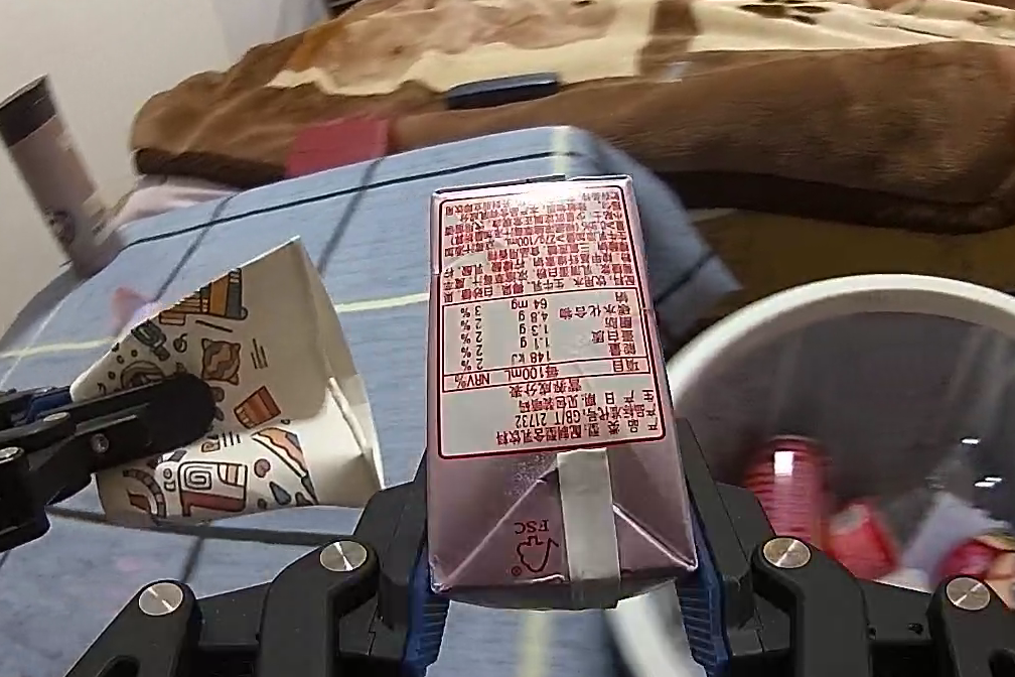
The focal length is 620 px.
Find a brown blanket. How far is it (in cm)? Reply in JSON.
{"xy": [940, 73], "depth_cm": 54.7}
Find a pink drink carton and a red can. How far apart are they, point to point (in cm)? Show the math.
Pink drink carton: pixel (560, 500), depth ≈ 8.1 cm
Red can: pixel (789, 472), depth ≈ 27.1 cm
Offset across the image ≈ 12.6 cm
Depth offset = 27.1 - 8.1 = 19.0 cm
Distance = √(offset across the image² + depth offset²) = √(12.6² + 19.0²) = 22.8 cm
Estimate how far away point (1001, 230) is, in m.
0.532
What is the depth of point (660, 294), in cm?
51.4
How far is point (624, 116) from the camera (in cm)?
60.7
